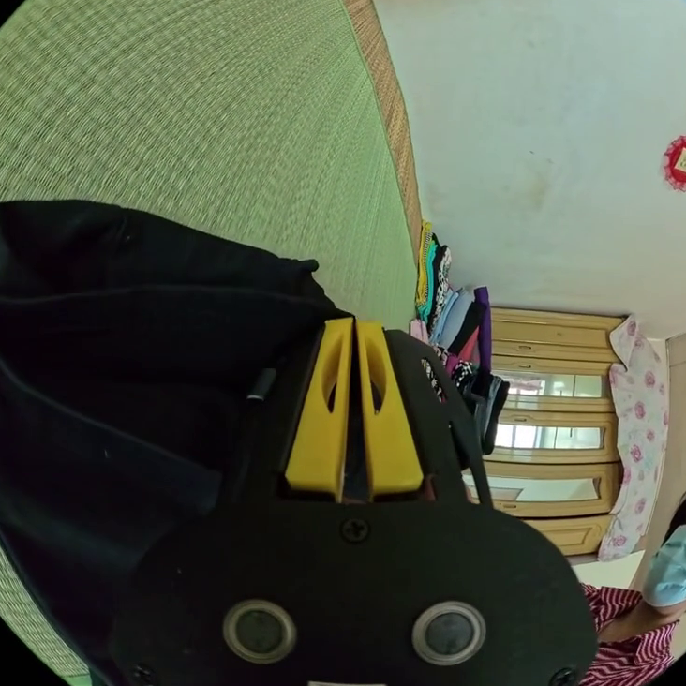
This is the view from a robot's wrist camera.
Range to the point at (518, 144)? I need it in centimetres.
That's 60.3 centimetres.
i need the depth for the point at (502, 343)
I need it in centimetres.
170.2 centimetres from the camera.
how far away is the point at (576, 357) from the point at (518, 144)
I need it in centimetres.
That's roughly 159.8 centimetres.
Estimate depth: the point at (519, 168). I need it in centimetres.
69.0 centimetres from the camera.
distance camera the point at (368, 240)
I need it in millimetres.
The camera is 447 millimetres from the point at (368, 240).
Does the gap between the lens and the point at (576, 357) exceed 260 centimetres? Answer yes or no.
No.
